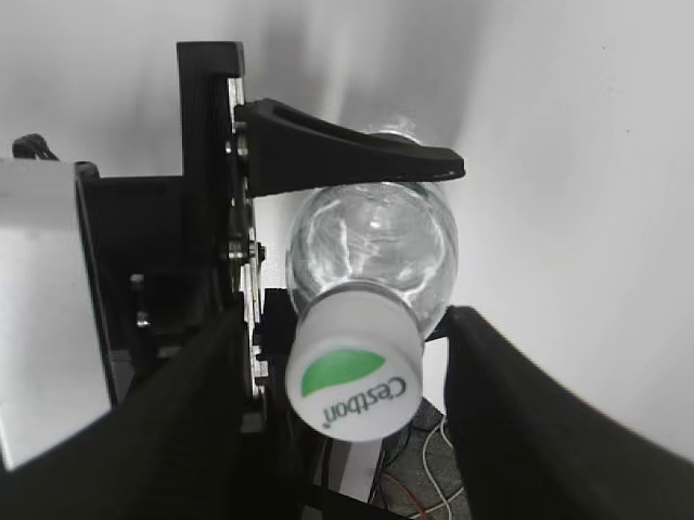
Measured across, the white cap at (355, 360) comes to 2.9 centimetres.
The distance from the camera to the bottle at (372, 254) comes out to 15.6 centimetres.
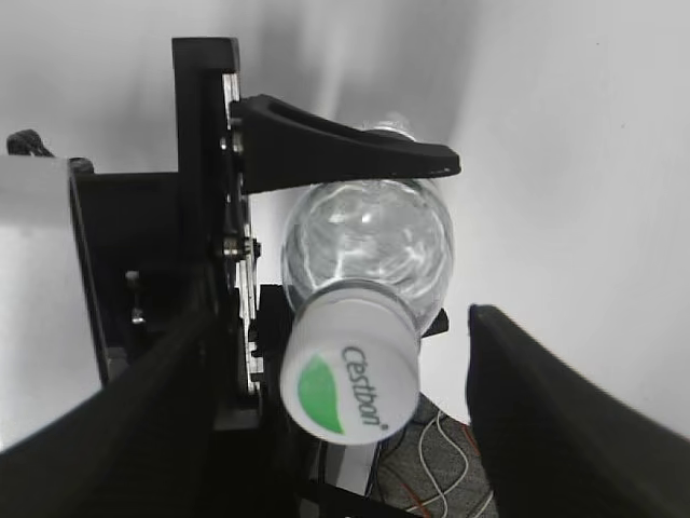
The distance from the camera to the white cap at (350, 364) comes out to 11.0 centimetres.
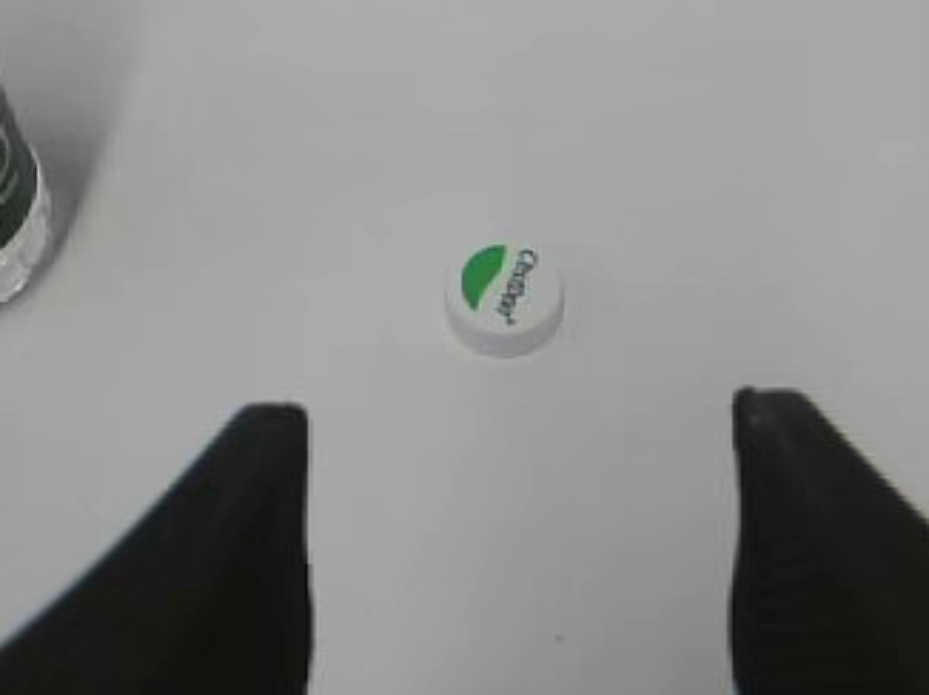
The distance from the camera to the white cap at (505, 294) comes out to 36.1 centimetres.
